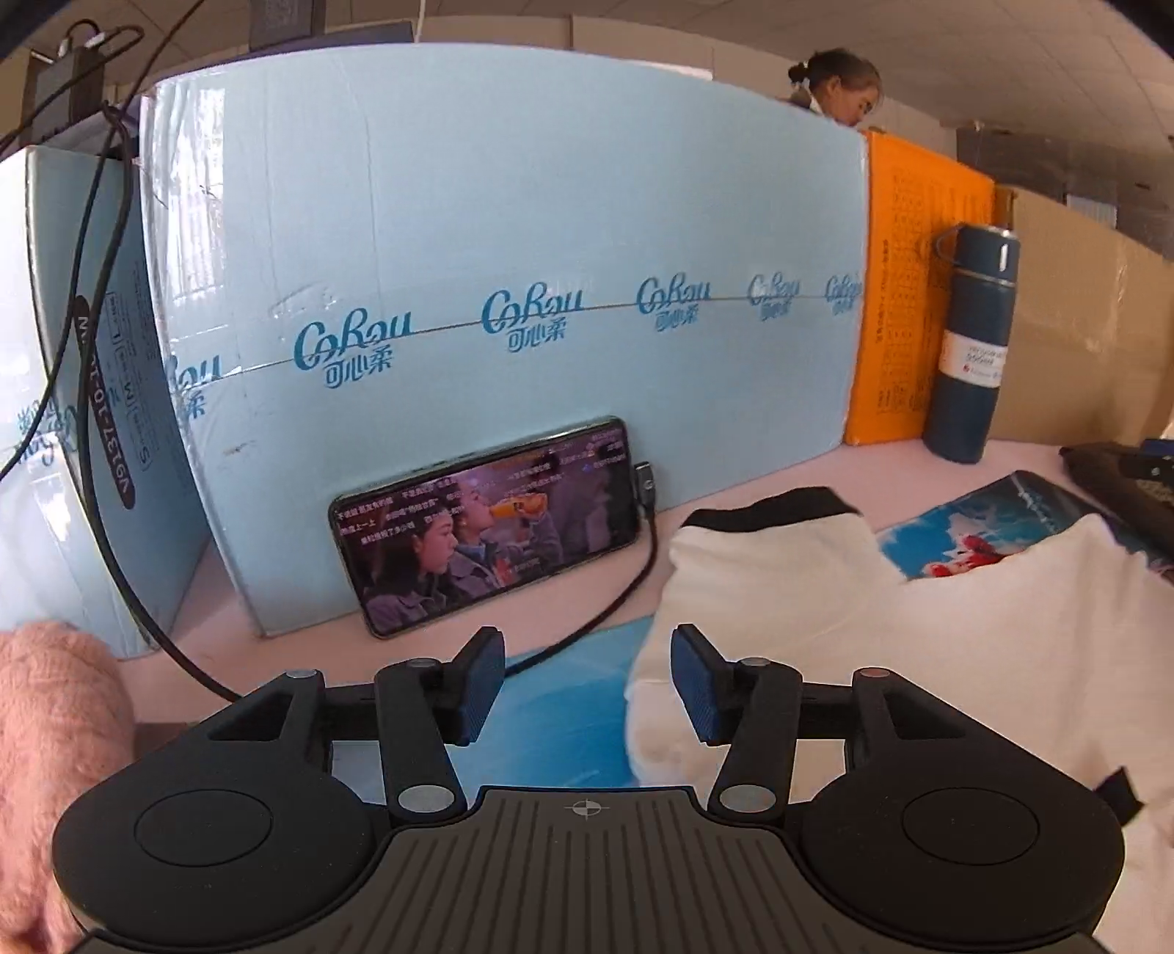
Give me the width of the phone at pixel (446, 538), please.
72 millimeters
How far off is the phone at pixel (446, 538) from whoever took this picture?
257 millimeters
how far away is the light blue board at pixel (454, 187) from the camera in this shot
204 millimeters
